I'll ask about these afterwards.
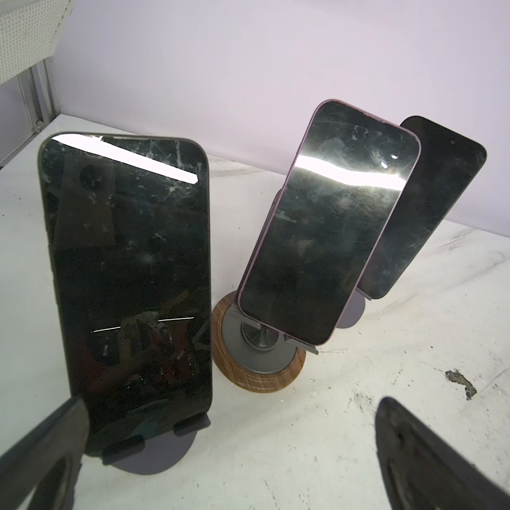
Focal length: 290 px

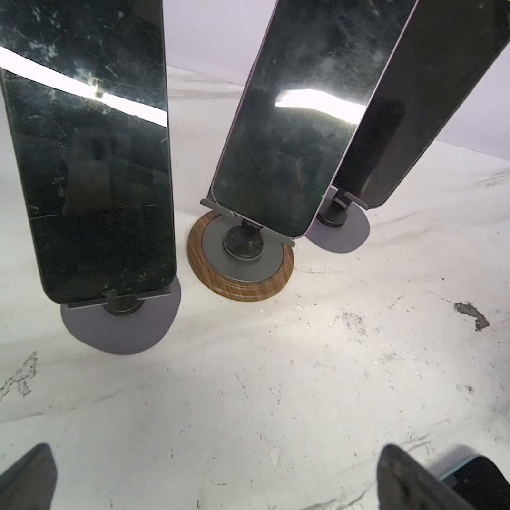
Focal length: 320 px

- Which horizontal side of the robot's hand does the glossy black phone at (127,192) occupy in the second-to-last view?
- Left
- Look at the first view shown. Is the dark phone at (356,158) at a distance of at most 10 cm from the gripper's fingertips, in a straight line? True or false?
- False
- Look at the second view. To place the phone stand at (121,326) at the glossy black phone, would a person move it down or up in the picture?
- Up
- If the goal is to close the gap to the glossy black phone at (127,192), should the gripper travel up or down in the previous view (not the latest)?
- Up
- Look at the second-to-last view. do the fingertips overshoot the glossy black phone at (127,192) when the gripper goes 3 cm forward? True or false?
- False
